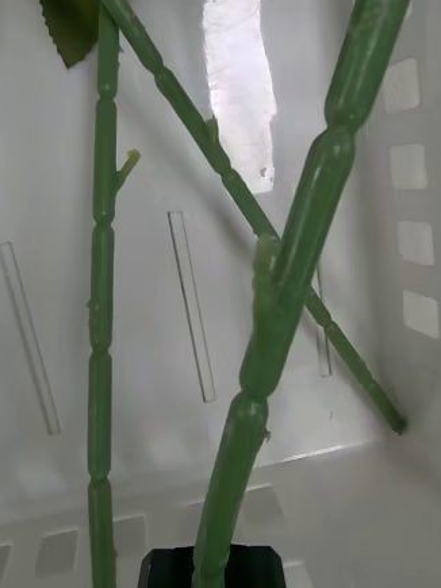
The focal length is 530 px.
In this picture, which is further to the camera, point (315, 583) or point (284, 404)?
point (284, 404)

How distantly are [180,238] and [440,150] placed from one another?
3.42 inches

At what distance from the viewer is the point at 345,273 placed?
0.198 meters

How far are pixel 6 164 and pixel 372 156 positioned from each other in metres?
0.124

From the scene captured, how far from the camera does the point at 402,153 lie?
6.85 inches

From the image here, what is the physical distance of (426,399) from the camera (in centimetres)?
19.1

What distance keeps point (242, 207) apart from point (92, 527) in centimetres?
12.9

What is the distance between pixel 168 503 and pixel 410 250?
0.420 feet

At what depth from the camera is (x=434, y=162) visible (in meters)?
0.163

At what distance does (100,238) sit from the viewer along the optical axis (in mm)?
183

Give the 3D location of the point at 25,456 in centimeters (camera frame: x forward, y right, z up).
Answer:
(19.6, -7.3, -6.1)

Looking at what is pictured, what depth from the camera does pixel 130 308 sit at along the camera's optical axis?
0.624 feet

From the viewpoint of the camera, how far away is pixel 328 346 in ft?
0.667

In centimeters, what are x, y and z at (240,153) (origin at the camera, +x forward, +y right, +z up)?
(18.4, 0.7, 4.8)

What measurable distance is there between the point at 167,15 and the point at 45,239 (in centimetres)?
8.4

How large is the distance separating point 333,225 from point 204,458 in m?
0.101

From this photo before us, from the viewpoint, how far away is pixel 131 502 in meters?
0.203

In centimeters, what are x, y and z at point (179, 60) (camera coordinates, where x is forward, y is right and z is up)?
(17.5, -1.4, 7.7)

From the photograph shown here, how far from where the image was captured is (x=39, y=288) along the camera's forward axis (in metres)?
0.184
